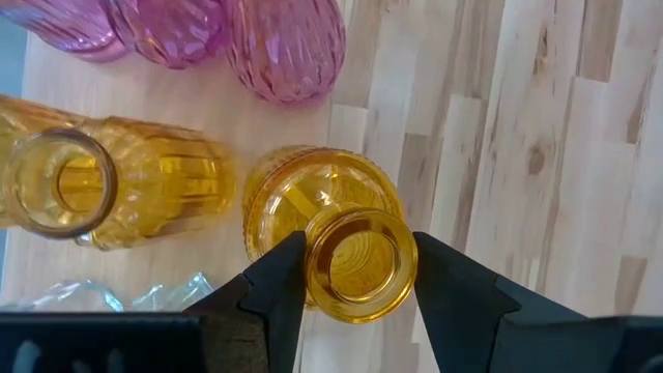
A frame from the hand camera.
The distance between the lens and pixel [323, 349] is 373 millimetres.
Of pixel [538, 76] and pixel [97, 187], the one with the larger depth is pixel [538, 76].
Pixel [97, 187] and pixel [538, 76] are 421 millimetres apart.
